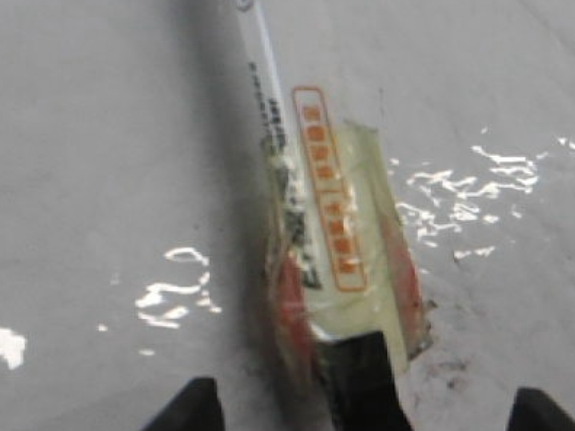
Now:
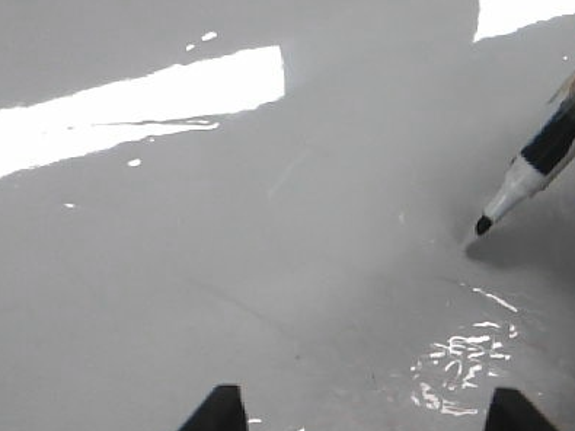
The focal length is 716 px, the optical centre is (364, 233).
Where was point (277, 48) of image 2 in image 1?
out of view
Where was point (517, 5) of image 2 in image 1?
out of view
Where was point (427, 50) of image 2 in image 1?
out of view
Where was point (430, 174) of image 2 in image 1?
out of view
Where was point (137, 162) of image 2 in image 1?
out of view
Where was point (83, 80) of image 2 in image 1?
out of view
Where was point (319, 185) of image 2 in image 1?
out of view
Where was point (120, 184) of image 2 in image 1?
out of view
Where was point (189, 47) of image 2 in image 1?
out of view
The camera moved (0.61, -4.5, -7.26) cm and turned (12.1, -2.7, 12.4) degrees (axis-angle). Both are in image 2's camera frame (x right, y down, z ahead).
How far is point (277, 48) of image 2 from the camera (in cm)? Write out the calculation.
Same point in image 1: out of view, so can't triangulate
Estimated depth ≈ 26.2 cm
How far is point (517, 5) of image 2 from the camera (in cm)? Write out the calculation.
Same point in image 1: out of view, so can't triangulate
Estimated depth ≈ 33.7 cm
